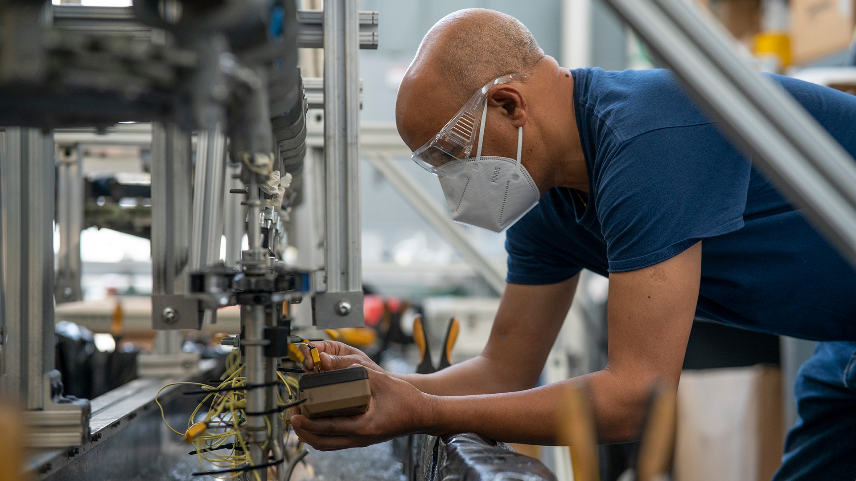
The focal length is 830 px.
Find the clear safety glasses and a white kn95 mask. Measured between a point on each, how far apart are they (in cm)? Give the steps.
Clear safety glasses: at (459, 133), depth ≈ 91.2 cm
White kn95 mask: at (489, 187), depth ≈ 96.2 cm
Offset across the image ≈ 6.7 cm
Depth offset = 96.2 - 91.2 = 5.0 cm
Distance = sqrt(offset across the image^2 + depth offset^2) = sqrt(6.7^2 + 5.0^2) = 8.4 cm
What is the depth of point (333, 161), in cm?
70.1
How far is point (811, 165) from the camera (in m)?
0.550
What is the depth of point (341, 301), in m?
0.688
